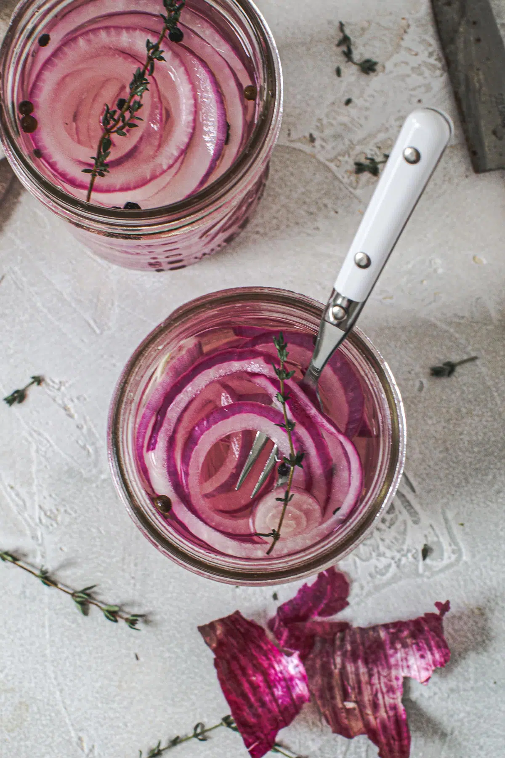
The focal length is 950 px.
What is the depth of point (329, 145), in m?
0.344
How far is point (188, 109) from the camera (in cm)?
29.9
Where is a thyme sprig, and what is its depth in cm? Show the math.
Location: (288, 429)
Opposite edges: (269, 555), (281, 332)
Size in the image = √((281 − 269)² + (555 − 332)²) = 223 px
Physical size ≈ 6.6 cm
Distance from the camera = focal length × physical size / size in the image = 950 × 6.6 / 223 = 28.1 cm
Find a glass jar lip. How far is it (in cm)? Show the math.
Location: (226, 562)
Opposite edges: (203, 296), (303, 576)
Size in the image = √((303 − 203)² + (576 − 296)²) = 297 px
Physical size ≈ 9.2 cm
Distance from the camera = focal length × physical size / size in the image = 950 × 9.2 / 297 = 29.4 cm
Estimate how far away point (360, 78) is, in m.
0.344
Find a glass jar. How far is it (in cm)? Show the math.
Location: (276, 319)
Opposite edges: (138, 348), (376, 521)
Size in the image = √((376 − 138)² + (521 − 348)²) = 294 px
Physical size ≈ 9.2 cm
Distance from the camera = focal length × physical size / size in the image = 950 × 9.2 / 294 = 29.7 cm
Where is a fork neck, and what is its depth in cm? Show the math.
Location: (331, 332)
Opposite edges: (309, 382), (347, 298)
Size in the image = √((347 − 309)² + (382 − 298)²) = 92 px
Physical size ≈ 2.6 cm
Distance from the camera = focal length × physical size / size in the image = 950 × 2.6 / 92 = 26.8 cm
